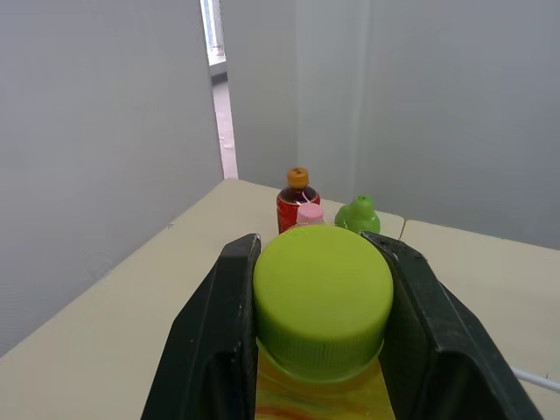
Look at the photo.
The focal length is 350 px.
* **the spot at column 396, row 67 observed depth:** 0.75 meters
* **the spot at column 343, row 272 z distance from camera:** 0.07 meters
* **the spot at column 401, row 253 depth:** 0.08 meters
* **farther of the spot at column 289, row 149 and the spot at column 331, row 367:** The spot at column 289, row 149
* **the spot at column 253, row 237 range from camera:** 0.09 meters
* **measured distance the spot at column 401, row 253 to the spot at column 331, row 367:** 0.03 meters
